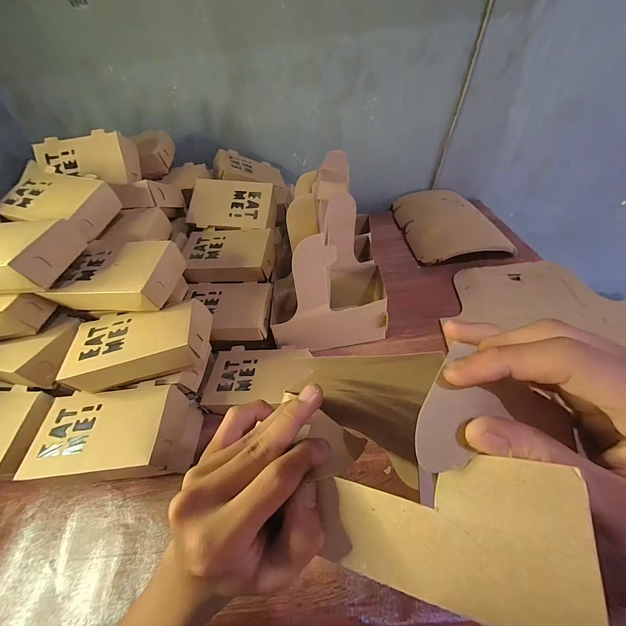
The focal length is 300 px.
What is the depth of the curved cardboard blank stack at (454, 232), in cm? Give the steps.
Edges: (392, 205), (516, 252)
True size ~ 31.6 cm
Size in the image = sqrt((516 - 392)**2 + (252 - 205)**2) = 133 px
Distance = focal length * true size / size in the image = 300 * 31.6 / 133 = 71.3 cm
